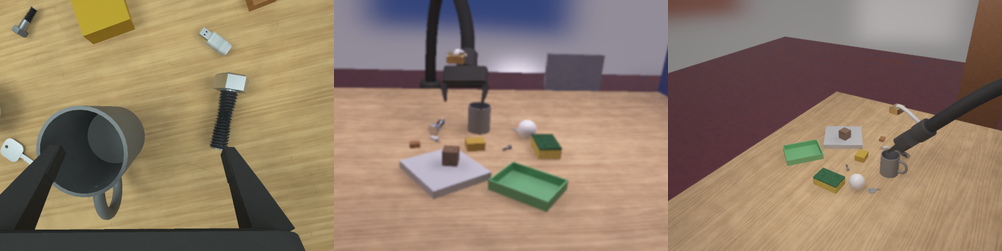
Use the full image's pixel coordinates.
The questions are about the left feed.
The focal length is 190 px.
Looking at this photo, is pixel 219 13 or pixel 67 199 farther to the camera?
pixel 67 199

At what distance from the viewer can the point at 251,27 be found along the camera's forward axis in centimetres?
20.6

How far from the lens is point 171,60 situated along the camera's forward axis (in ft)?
0.70

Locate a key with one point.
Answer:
(14,150)

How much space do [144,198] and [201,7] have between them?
0.754ft

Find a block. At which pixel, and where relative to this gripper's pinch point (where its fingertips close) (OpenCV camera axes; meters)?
(102,18), offset (-0.049, -0.123, 0.059)

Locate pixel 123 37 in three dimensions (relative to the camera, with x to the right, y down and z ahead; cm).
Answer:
(-5.0, -10.0, 21.2)

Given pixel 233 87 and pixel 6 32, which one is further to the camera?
pixel 6 32

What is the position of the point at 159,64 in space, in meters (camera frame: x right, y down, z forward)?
(-0.008, -0.070, 0.213)

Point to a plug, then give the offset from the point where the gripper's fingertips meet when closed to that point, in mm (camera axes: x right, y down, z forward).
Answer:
(216, 42), offset (68, -105, 70)

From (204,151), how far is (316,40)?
174 mm

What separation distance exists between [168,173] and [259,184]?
131 mm

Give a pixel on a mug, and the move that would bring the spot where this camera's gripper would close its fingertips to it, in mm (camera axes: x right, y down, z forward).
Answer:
[93,151], offset (-72, 14, 93)

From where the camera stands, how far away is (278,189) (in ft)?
0.73

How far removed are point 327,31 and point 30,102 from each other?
13.67 inches

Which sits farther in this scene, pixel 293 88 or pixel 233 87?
pixel 293 88

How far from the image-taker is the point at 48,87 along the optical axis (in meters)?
0.22

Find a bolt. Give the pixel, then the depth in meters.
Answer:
[228, 100], 0.191 meters

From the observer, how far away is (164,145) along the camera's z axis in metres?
0.22

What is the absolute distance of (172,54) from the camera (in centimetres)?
21.2

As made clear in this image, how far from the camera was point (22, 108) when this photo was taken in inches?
8.82

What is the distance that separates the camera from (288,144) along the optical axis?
21.7 cm
